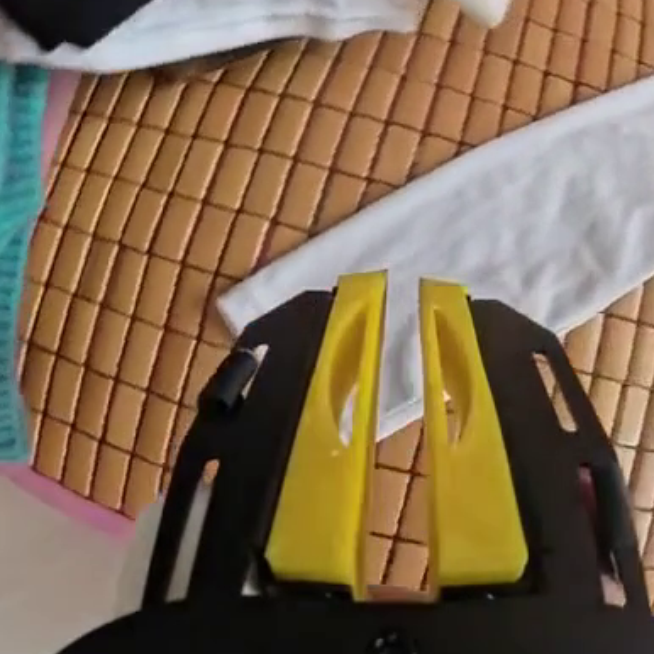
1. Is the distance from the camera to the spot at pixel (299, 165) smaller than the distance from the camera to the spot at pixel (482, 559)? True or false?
false
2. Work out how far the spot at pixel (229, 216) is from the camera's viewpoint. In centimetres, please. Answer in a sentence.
Its depth is about 30.2 cm.
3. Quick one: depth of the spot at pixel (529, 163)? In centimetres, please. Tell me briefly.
Depth: 28.5 cm.
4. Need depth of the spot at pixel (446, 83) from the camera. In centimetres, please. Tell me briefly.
Around 29.6 cm.
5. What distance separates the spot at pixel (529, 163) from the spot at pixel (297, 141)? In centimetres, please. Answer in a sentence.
That's roughly 15.7 cm.
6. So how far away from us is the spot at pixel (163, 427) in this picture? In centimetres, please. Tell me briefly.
Maybe 30.1 cm.
